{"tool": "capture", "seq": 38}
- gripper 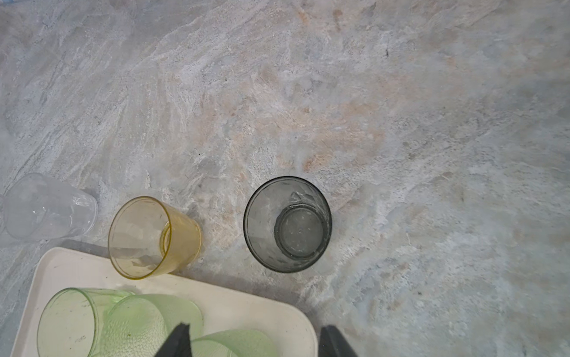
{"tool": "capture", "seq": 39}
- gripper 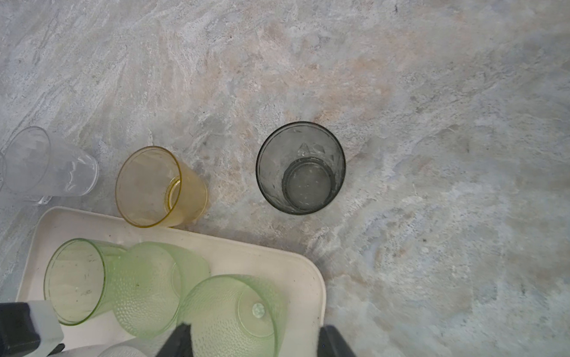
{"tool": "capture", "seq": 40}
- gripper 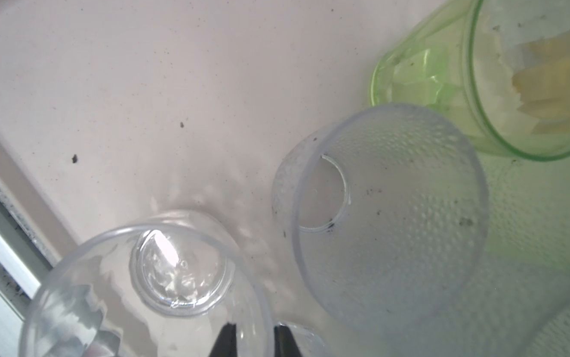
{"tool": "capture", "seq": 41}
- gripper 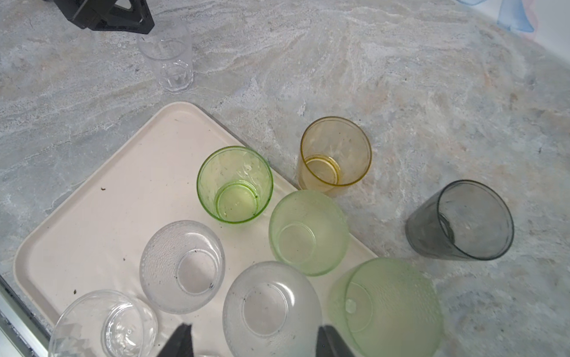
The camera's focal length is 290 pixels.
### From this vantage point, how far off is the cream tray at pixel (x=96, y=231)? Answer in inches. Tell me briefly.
Close to 12.4 inches.

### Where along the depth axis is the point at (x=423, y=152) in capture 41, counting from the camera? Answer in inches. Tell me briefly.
Looks like 16.2 inches.

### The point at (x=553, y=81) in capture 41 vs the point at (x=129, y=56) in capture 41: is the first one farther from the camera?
yes

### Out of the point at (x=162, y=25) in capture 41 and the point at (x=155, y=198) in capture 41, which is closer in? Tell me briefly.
That would be the point at (x=155, y=198) in capture 41.

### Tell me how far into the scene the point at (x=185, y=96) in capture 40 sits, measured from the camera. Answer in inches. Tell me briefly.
Roughly 6.0 inches.

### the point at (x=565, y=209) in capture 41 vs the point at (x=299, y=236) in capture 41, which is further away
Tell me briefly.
I think the point at (x=565, y=209) in capture 41.

